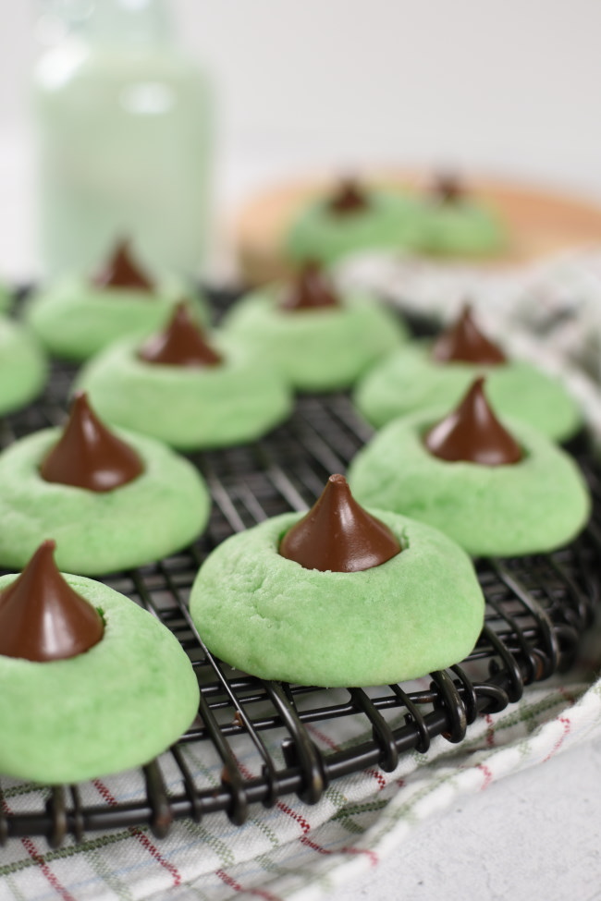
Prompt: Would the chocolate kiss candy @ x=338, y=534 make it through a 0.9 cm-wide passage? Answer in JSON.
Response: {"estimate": false}

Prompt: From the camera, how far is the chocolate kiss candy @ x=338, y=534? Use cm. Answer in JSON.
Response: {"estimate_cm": 28.4}

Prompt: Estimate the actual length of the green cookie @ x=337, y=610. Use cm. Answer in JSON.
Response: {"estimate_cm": 5.3}

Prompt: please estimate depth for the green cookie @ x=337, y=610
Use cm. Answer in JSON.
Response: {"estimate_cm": 27.6}

